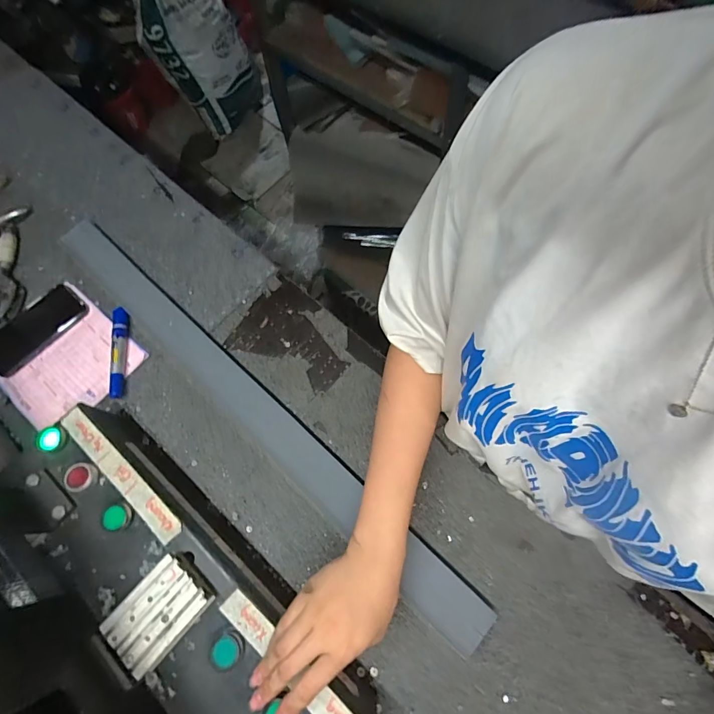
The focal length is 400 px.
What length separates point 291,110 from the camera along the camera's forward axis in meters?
1.262

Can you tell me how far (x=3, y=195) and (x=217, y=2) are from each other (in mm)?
1475

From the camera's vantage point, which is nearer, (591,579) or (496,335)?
(496,335)

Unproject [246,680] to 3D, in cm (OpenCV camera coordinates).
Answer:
(-9.7, 28.5, 35.4)

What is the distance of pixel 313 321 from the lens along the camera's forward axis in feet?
1.900

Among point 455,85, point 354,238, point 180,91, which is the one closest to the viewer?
point 455,85

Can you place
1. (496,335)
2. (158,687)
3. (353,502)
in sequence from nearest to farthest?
(496,335) → (158,687) → (353,502)

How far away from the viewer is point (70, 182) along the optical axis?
70.7 centimetres

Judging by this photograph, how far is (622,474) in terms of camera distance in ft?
0.834

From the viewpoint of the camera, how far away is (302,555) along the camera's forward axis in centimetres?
46.6

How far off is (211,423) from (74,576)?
0.202 metres

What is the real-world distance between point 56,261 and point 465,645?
0.764 m

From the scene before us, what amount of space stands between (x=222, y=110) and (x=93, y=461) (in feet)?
6.231

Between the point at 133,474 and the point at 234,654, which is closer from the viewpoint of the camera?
the point at 234,654

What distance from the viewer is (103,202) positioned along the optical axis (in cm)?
67.6

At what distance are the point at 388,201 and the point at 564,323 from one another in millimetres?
1057

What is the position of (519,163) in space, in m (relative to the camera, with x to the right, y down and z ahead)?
(0.089, -0.105, 0.219)

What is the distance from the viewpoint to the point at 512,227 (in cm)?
23.9

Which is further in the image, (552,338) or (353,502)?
(353,502)

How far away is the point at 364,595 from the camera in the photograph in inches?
14.14

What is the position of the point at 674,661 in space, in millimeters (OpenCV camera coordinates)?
(327, 313, 413)

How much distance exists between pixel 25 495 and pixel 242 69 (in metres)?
2.058

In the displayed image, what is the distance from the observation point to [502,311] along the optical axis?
25.8 centimetres
